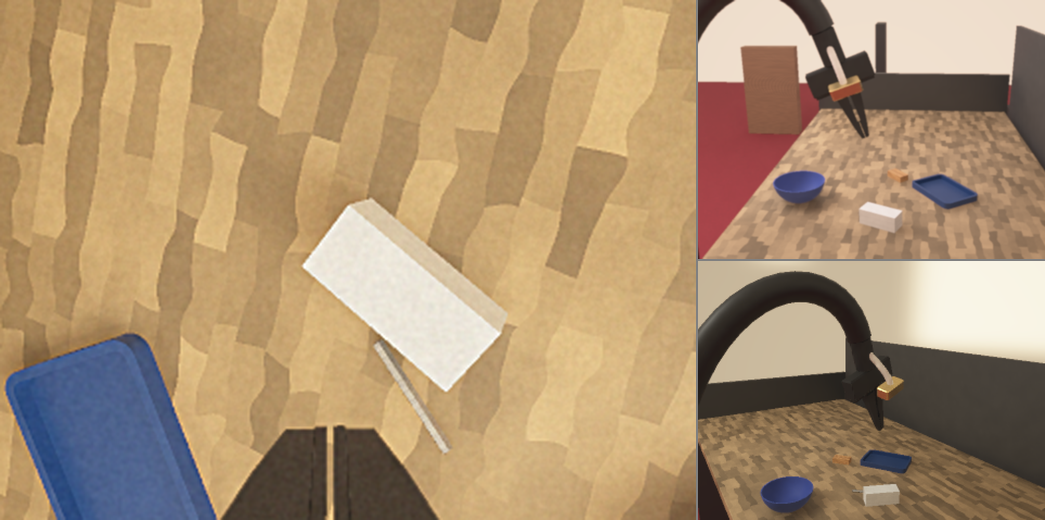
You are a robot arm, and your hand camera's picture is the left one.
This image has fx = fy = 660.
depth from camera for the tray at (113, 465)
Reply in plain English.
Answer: The z-distance from the camera to the tray at (113, 465) is 43.8 centimeters.
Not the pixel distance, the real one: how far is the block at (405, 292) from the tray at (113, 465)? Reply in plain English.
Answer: The distance from the block at (405, 292) to the tray at (113, 465) is 25.2 centimeters.
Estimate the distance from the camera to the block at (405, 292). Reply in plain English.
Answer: The distance from the camera to the block at (405, 292) comes out to 31.4 centimeters.
